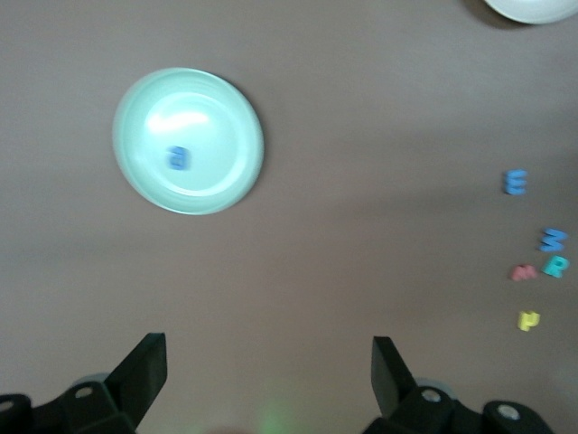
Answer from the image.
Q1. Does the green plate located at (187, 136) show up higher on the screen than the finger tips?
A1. yes

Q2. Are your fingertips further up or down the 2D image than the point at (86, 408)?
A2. up

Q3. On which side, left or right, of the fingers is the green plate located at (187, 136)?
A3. left

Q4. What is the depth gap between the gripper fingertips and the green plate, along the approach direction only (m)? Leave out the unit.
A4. 0.354

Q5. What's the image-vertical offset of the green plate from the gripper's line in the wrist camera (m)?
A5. up by 0.154

